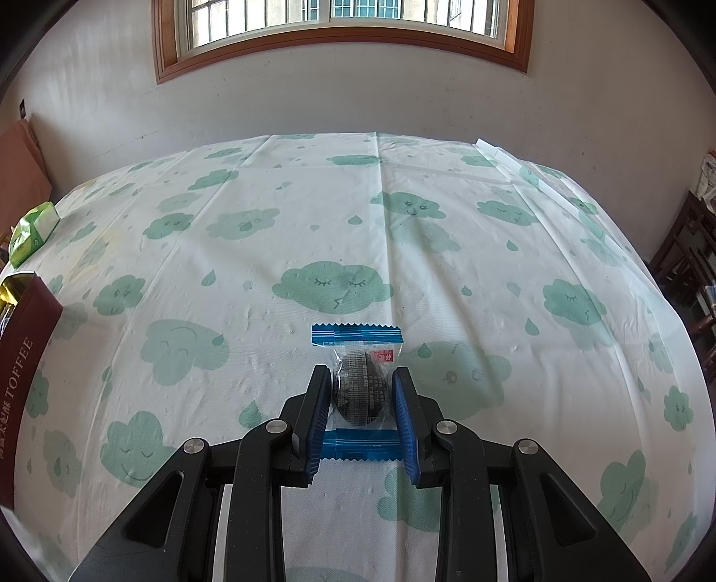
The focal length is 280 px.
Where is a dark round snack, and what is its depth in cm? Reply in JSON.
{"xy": [359, 383], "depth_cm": 11.1}
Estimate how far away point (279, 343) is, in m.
0.142
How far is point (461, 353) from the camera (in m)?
0.140
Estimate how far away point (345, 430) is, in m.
0.110
